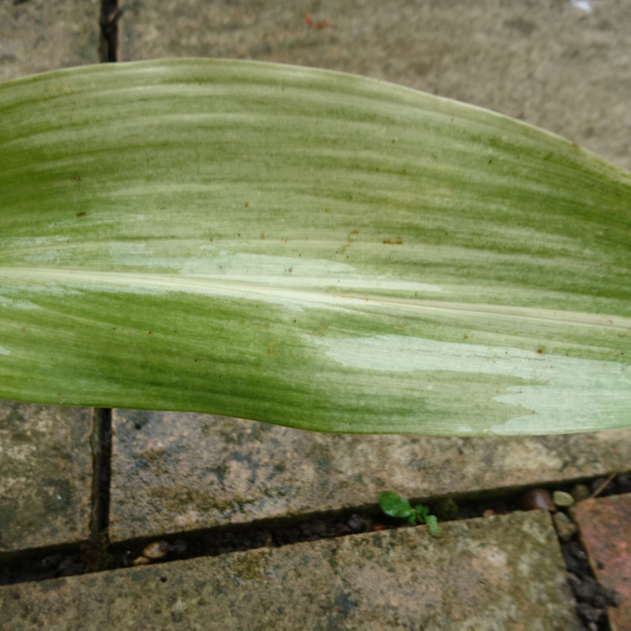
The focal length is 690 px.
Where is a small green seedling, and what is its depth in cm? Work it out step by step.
Location: (408, 511)
Edges: (379, 496), (441, 531)
Apparent span = √((441 − 379)² + (531 − 496)²) = 71 px
Physical span ≈ 2.8 cm
Distance from the camera = focal length × physical span / apparent span = 690 × 2.8 / 71 = 27.2 cm
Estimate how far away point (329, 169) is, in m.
0.191
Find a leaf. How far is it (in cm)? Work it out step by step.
Location: (397, 506)
Edges: (379, 495), (416, 519)
Apparent span = √((416 − 379)² + (519 − 495)²) = 44 px
Physical span ≈ 1.7 cm
Distance from the camera = focal length × physical span / apparent span = 690 × 1.7 / 44 = 26.7 cm
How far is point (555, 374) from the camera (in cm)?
19.5
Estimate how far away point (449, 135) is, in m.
0.188
